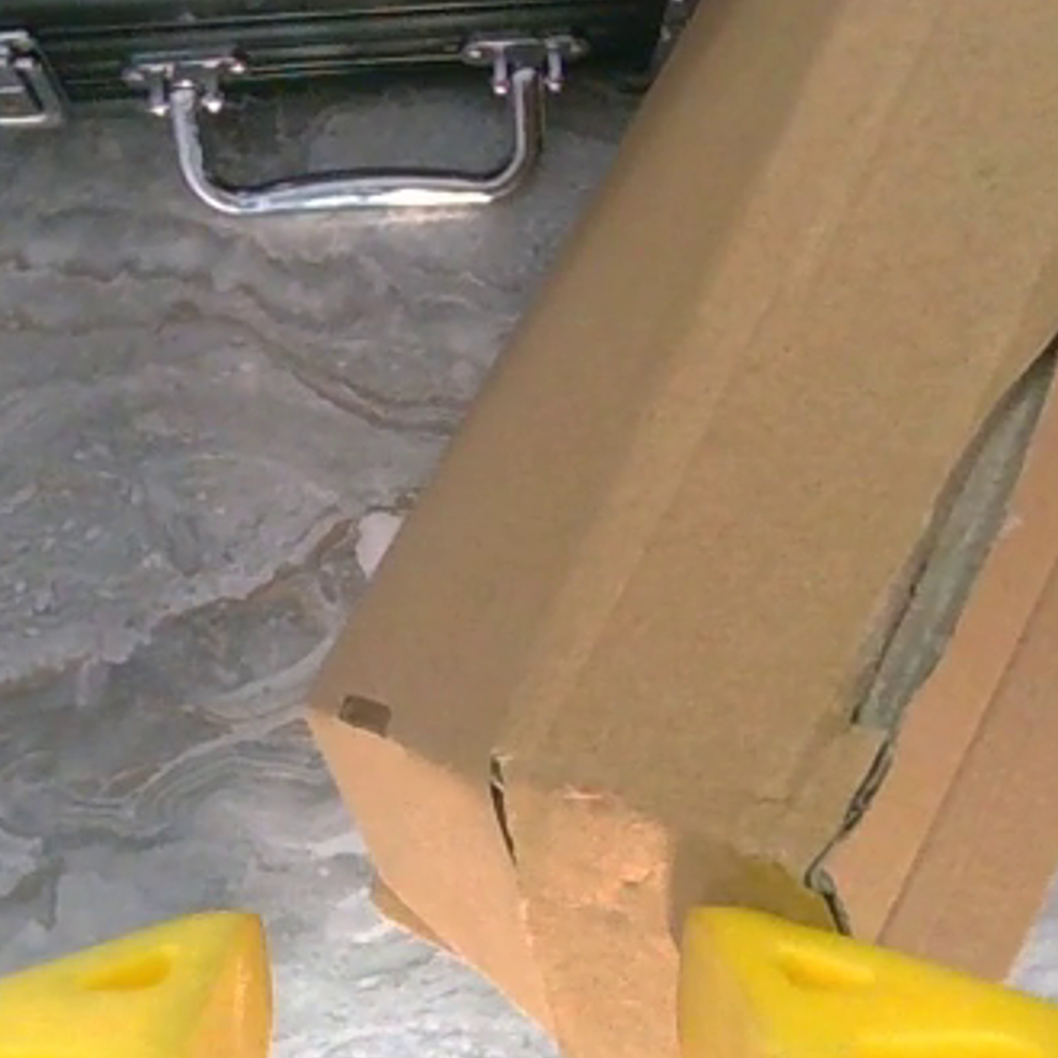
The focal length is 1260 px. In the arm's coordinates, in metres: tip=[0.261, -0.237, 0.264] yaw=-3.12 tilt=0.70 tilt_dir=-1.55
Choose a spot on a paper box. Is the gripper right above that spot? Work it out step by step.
Paper box: pixel (825, 376)
Going straight down, the gripper lands at: (473, 873)
Error right in the image ≈ 0.030 m
Error up in the image ≈ 0.047 m
Image right, in the arm's axes = (cos(yaw), sin(yaw)) = (cos(-3.12), sin(-3.12)) = (-1.000, -0.022)
Image up, in the arm's axes = (-sin(yaw), cos(yaw)) = (0.022, -1.000)
Move = error right × image right + error up × image up = 0.030 × (-1.000, -0.022) + 0.047 × (0.022, -1.000) = (-0.029, -0.048) m
Target = tip + move = (0.261, -0.237) + (-0.029, -0.048) = (0.232, -0.285) m
Distance to move = √((-0.029)² + (-0.048)²) = 0.056 m
Lined up (within 0.02 m)? 0.056 ≥ 0.02, so no
